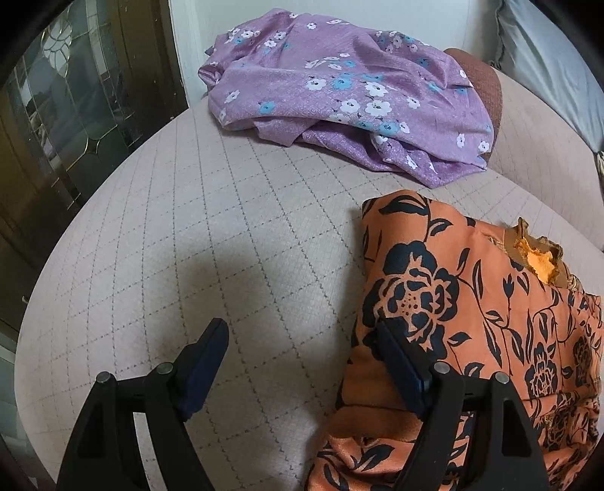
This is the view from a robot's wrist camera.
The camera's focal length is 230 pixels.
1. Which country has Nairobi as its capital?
Kenya
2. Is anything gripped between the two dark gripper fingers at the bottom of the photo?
No, the fingers are apart with nothing held between them.
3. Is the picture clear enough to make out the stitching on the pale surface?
Yes, the image is reasonably sharp and well lit, so the stitched diamond pattern can be seen.
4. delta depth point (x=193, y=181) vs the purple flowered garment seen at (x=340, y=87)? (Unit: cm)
3.5
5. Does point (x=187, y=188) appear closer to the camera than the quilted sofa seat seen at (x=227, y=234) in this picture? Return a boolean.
False
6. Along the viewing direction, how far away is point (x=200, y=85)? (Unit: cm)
64.8
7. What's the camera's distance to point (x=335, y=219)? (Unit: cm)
20.4
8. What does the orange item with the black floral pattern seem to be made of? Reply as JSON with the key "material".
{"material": "fabric"}
